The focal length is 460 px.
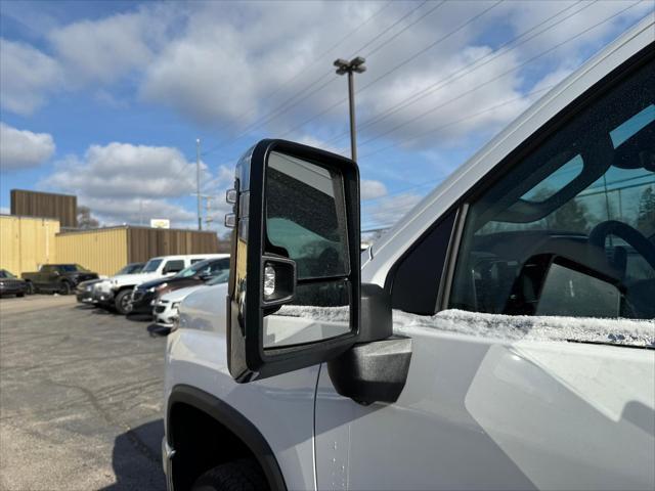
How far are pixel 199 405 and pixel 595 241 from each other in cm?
155

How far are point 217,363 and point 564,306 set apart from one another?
1280 millimetres

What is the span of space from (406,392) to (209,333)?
109 centimetres

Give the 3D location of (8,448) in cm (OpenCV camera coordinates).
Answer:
(-281, 179, 405)

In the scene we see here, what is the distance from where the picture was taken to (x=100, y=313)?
1495 centimetres

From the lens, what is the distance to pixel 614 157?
103 cm

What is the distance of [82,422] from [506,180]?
5.00 metres

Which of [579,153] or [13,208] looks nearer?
[579,153]

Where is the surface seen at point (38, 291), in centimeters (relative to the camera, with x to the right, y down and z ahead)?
(-1701, 268, 2703)

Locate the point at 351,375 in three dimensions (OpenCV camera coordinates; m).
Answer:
(0.06, 0.32, 1.11)

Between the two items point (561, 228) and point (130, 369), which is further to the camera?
point (130, 369)

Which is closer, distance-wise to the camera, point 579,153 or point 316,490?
point 579,153

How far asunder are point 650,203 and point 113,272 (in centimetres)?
3448

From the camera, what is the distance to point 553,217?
114 cm

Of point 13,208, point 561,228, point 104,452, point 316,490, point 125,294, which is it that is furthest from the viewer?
point 13,208

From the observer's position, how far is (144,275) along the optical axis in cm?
1527

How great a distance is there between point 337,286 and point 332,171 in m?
0.29

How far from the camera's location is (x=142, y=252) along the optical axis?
31.5 m

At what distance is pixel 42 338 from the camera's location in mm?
10141

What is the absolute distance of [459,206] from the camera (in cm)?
122

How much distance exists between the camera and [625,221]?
3.40 ft

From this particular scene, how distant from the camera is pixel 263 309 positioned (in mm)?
857

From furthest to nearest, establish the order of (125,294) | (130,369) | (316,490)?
(125,294), (130,369), (316,490)
